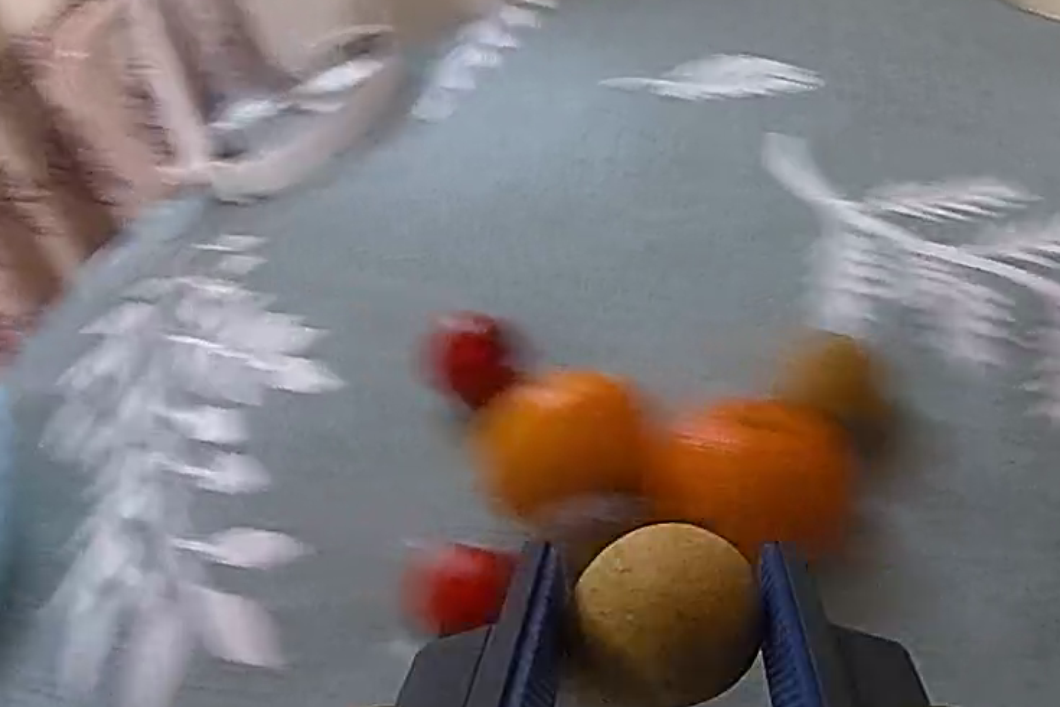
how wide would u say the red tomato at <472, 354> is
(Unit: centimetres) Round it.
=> roughly 3 cm
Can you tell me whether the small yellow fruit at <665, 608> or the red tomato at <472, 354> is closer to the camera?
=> The small yellow fruit.
